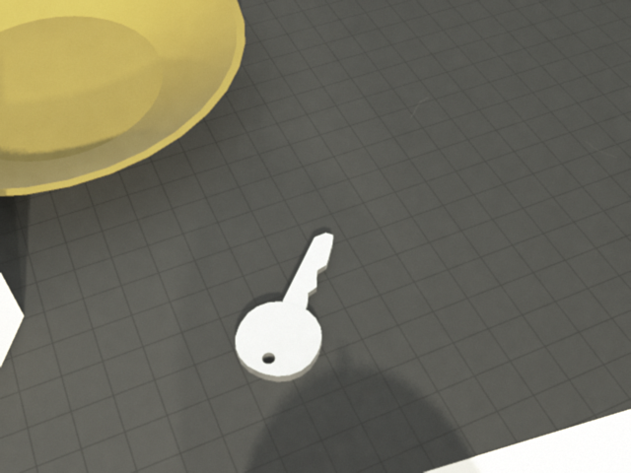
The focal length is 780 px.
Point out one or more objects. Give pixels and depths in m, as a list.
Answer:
- key [286,324]: 0.235 m

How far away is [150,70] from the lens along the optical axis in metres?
0.308

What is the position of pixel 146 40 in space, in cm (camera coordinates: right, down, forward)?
(-6.9, -8.0, 32.0)

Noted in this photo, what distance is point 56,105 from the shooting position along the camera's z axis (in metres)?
0.295

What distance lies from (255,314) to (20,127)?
0.122 meters

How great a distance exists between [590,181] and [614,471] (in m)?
0.107

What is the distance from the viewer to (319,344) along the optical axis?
23.1 centimetres

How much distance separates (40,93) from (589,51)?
0.220m

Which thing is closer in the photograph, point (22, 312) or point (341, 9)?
point (22, 312)

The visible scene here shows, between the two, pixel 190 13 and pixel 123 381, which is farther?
pixel 190 13

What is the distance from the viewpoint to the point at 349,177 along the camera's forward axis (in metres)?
0.277

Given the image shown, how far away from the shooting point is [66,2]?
1.088 ft

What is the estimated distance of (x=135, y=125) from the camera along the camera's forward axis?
0.287 m

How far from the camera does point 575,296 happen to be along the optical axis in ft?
0.805

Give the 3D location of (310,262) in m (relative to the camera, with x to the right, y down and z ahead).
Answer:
(-0.002, 0.008, 0.250)

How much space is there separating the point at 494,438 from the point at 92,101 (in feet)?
0.621

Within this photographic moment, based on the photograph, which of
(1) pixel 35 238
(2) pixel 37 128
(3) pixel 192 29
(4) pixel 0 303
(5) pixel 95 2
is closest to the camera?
(4) pixel 0 303

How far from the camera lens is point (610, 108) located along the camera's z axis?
0.300 meters
